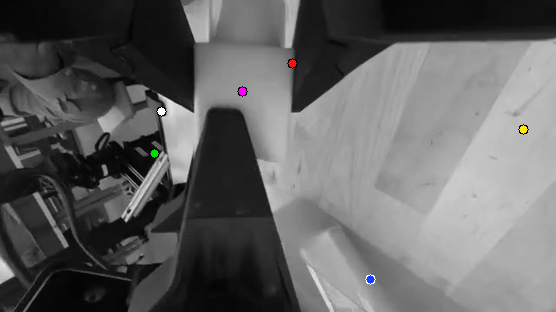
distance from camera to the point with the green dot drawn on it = 685 mm
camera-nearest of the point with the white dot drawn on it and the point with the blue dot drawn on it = The point with the blue dot drawn on it
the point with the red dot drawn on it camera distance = 89 mm
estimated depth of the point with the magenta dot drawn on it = 89 mm
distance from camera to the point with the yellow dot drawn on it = 161 mm
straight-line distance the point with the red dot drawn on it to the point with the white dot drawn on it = 420 mm
